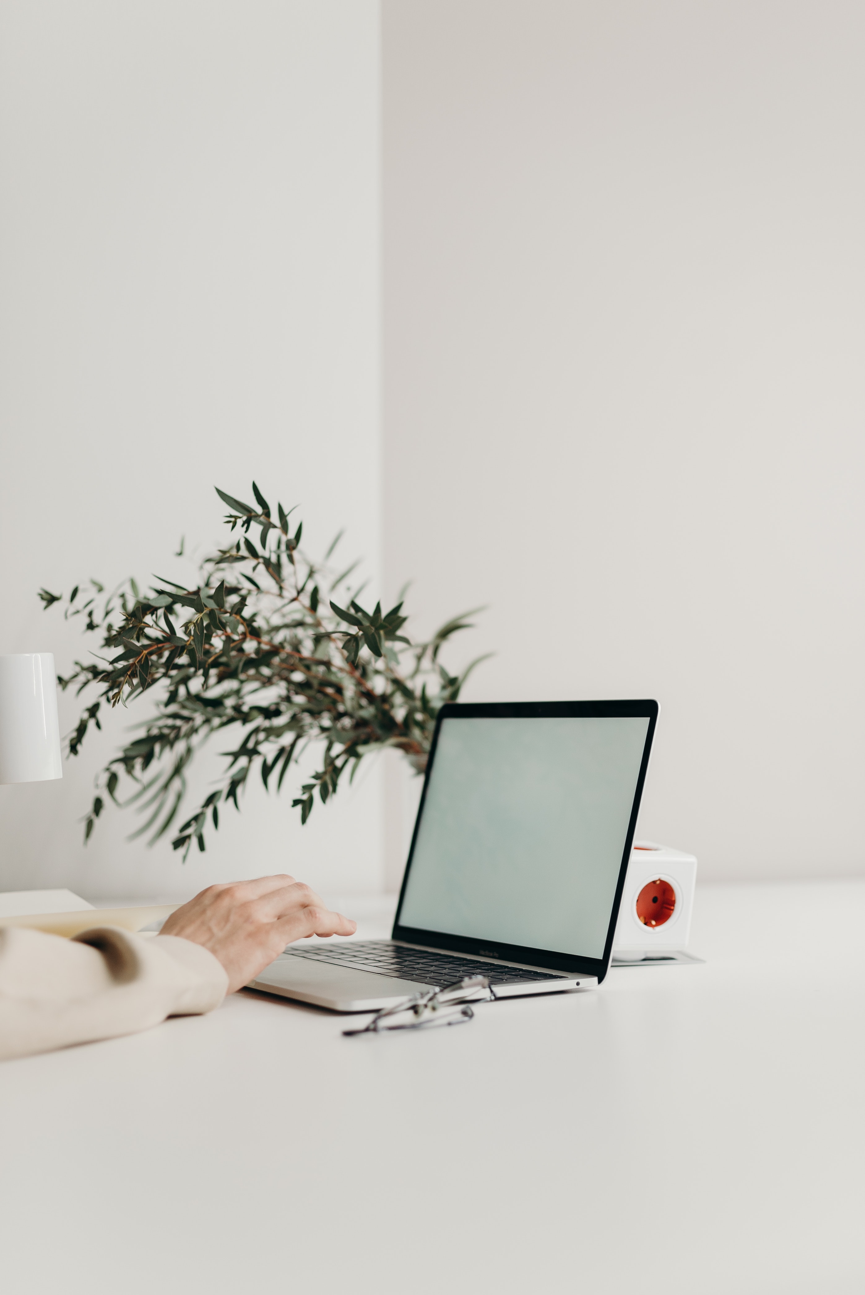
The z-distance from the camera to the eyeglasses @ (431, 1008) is 104.4 centimeters.
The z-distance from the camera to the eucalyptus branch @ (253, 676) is 148.9 centimeters.
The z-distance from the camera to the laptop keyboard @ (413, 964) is 119.2 centimeters.
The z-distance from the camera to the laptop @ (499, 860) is 124.8 centimeters.
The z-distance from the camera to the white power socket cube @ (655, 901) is 123.5 centimeters.
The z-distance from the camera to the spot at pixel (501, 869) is 124.2 centimeters.
